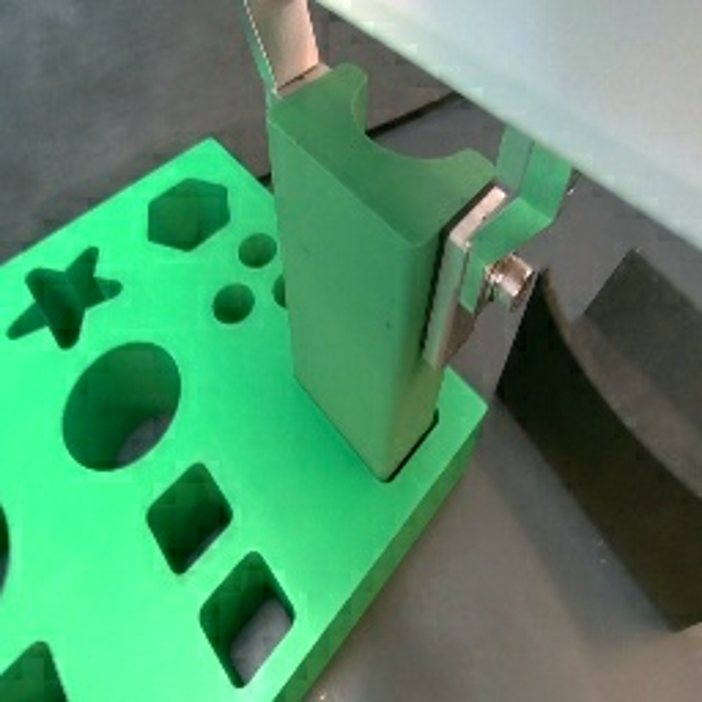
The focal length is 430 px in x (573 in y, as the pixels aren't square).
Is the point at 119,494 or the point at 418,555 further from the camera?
the point at 418,555

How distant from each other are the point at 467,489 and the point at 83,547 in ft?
0.591

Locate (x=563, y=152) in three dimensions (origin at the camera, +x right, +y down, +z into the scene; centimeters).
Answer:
(3.5, -2.4, 6.7)

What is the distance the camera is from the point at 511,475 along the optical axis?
23.4 cm

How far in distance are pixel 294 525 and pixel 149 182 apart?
0.198 meters

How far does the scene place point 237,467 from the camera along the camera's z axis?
0.183m

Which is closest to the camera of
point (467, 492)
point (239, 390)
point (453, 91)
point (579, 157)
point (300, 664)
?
point (579, 157)

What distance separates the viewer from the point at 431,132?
386mm

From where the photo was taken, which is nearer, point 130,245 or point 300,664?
point 300,664

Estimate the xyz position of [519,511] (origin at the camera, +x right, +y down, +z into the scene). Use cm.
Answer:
(9.3, 6.2, 22.4)

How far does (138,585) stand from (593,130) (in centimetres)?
17.6

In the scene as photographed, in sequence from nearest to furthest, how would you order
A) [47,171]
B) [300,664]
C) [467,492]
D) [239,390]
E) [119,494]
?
1. [300,664]
2. [119,494]
3. [239,390]
4. [467,492]
5. [47,171]

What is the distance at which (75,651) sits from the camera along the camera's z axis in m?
0.151

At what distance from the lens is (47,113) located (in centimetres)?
28.8

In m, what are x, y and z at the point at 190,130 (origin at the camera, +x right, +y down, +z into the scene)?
(-0.115, -0.127, 0.322)

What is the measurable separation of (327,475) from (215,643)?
66mm

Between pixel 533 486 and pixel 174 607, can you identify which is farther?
pixel 533 486

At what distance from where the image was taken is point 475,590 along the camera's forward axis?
0.206 meters

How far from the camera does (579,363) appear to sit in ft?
0.634

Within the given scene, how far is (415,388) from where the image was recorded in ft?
0.498

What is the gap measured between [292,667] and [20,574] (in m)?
0.108

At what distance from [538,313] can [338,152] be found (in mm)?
131

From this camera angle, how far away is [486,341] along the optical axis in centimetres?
27.6
